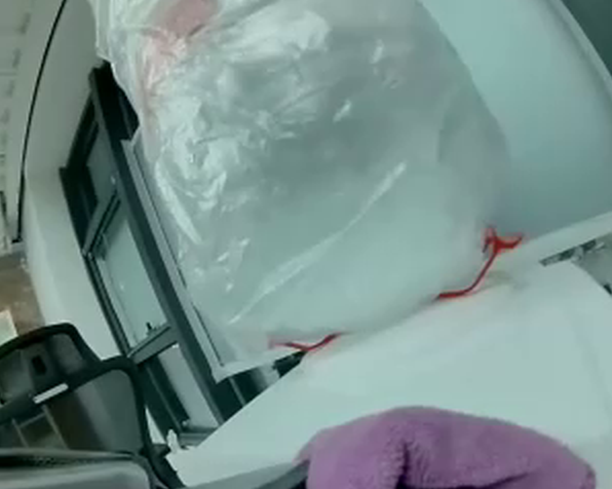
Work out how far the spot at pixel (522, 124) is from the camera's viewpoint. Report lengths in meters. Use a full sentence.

Measured from the camera, the spot at pixel (522, 124) is 0.571 meters away.

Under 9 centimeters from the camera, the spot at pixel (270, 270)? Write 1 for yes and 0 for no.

0

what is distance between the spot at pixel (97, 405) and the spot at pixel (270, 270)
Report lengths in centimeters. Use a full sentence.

The spot at pixel (270, 270) lies at a distance from the spot at pixel (97, 405) of about 90.1 centimeters.

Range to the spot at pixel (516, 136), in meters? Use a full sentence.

The range from the camera to the spot at pixel (516, 136) is 0.583 meters.

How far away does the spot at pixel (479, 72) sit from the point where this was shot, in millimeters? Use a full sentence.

Looking through the camera, the spot at pixel (479, 72) is about 611 millimeters away.

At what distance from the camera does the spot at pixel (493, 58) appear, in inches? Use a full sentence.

The z-distance from the camera to the spot at pixel (493, 58) is 23.1 inches.

